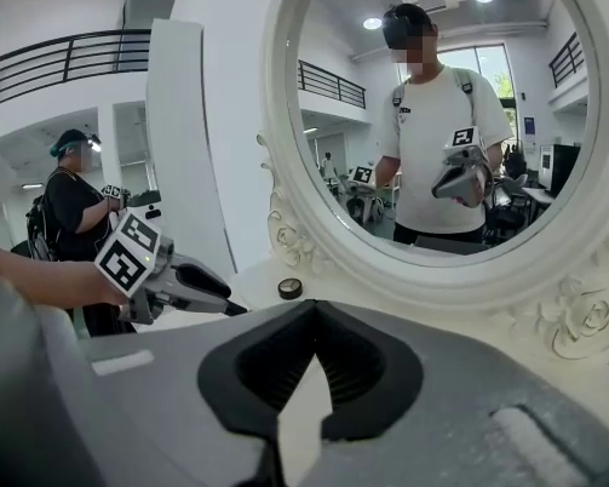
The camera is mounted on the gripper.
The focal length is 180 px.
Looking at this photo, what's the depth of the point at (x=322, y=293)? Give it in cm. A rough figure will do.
~36 cm.
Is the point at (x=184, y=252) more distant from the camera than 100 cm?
Nope.
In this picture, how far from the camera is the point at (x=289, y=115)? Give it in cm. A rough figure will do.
~29 cm.
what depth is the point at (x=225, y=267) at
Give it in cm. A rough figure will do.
~95 cm.
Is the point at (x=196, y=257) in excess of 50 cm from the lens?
Yep.
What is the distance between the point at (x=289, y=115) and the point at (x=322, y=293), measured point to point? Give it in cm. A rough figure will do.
~35 cm.
